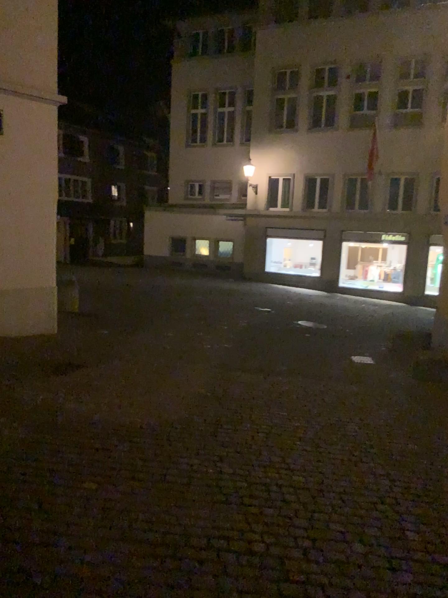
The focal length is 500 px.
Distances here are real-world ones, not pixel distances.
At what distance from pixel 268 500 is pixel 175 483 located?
616 mm

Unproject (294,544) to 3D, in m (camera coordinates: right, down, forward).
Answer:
(0.38, 1.35, 2.68)

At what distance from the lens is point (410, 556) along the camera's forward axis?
8.79 ft

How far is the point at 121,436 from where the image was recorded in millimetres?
3980

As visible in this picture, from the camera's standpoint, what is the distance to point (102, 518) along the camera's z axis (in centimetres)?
277

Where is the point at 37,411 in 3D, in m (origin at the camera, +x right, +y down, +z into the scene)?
(-1.64, 1.04, 4.38)

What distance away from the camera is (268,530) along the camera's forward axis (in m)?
2.80

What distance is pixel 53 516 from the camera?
2762 millimetres

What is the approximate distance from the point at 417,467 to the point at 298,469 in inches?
39.0

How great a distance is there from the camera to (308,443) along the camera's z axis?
419 cm

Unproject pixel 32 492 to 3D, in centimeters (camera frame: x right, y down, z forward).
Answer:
(-115, 121, 300)

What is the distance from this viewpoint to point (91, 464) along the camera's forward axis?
3.44 meters

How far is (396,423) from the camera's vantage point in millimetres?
4883

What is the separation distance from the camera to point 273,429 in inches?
176
